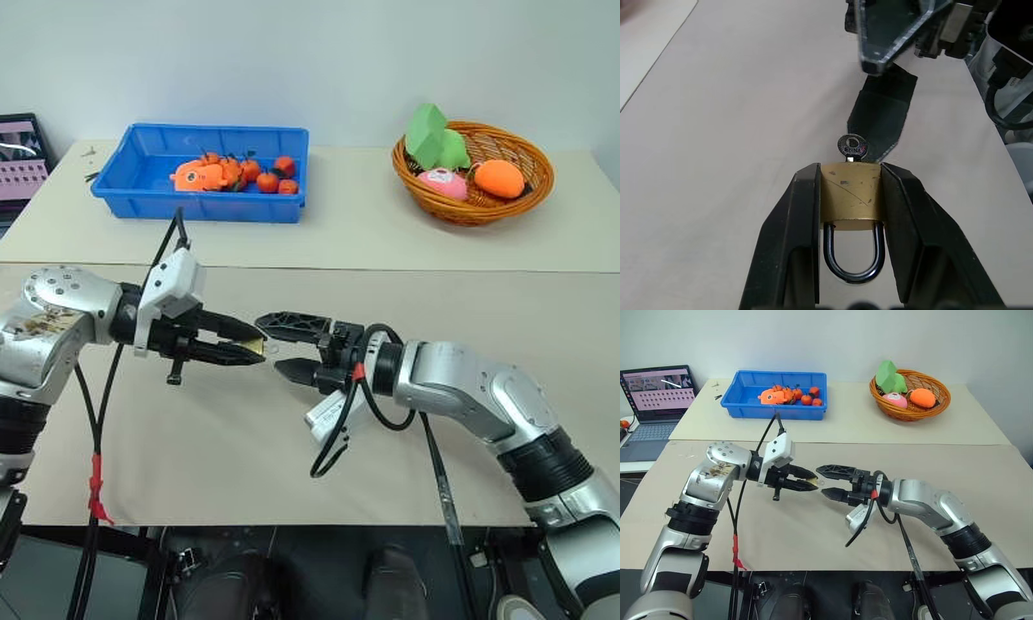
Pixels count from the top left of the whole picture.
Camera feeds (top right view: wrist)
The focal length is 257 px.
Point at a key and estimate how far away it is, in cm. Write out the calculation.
Pixel: (852, 146)
Endpoints: (838, 147), (867, 147)
Size in pixels = 867 - 838 = 29 px
True size ≈ 1.2 cm
Distance = focal length · true size / size in pixels = 257 · 1.2 / 29 = 10.6 cm
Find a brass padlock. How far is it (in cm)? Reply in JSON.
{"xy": [850, 191], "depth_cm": 8.8}
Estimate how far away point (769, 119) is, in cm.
24.7
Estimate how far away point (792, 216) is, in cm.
6.7
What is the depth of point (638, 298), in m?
0.153
